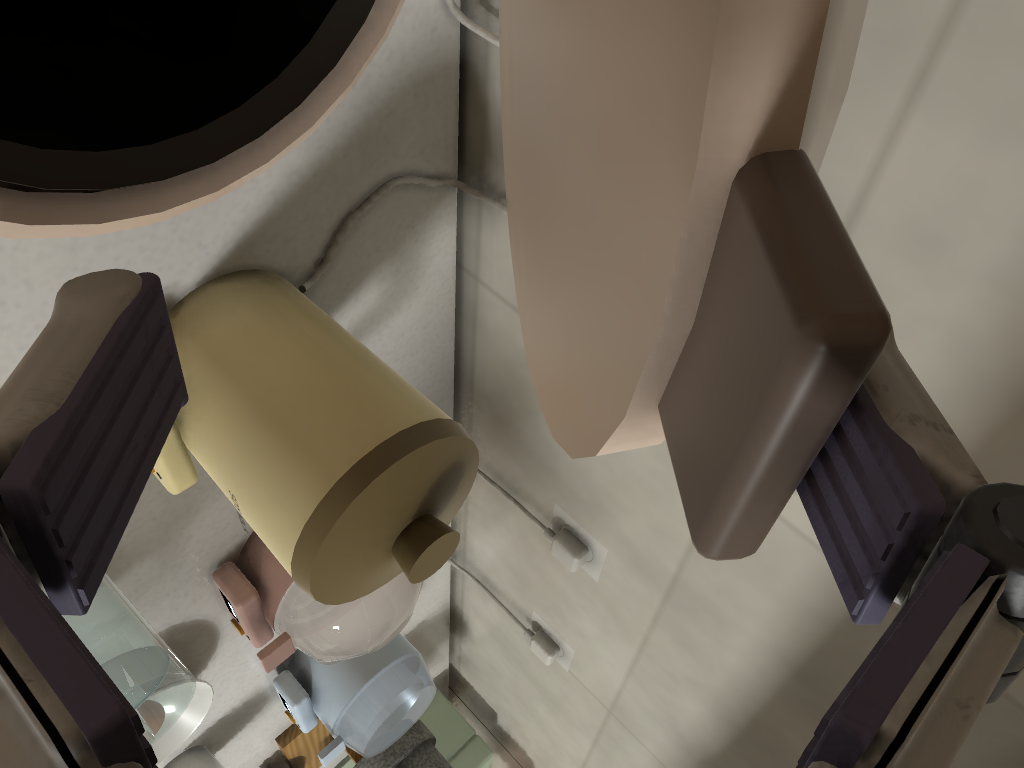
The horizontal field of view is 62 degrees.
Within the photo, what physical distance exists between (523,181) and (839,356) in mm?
201

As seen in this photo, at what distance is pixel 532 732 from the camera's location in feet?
4.861

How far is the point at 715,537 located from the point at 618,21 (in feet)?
0.304

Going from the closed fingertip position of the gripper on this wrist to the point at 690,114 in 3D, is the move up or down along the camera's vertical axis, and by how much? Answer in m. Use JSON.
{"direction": "up", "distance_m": 0.031}

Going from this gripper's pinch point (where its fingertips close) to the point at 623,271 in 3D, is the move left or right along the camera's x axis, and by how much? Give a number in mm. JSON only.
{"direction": "right", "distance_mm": 25}

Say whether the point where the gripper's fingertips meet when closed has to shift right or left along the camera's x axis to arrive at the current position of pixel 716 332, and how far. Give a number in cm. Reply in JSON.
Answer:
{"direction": "right", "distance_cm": 3.5}

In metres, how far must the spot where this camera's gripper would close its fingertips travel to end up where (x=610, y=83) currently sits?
0.061

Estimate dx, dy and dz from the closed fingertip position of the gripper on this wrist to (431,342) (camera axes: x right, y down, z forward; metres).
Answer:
(-0.077, -0.036, 0.721)

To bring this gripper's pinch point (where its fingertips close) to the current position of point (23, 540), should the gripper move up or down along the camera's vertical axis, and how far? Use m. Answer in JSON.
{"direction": "down", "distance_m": 0.024}

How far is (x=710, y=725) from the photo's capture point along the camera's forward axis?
0.948 m

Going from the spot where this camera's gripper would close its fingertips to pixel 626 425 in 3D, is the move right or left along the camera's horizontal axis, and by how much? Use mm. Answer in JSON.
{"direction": "right", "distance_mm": 27}

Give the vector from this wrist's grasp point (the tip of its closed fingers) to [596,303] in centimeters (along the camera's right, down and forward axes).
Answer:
(2.3, -1.1, 4.4)

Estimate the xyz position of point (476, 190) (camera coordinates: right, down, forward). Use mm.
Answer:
(-30, -161, 703)

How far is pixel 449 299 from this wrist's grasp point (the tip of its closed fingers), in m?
0.703

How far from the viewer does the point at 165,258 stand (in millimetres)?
552

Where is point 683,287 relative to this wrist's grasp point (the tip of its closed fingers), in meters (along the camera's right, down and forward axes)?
(0.031, -0.008, -0.006)

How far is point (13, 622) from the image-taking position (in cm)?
7.8

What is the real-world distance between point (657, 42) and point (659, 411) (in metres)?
0.064

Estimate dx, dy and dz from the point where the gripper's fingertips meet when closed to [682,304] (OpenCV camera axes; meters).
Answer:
(0.031, -0.006, -0.003)

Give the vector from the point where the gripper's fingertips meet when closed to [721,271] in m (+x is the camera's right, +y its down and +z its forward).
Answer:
(0.035, -0.010, -0.013)
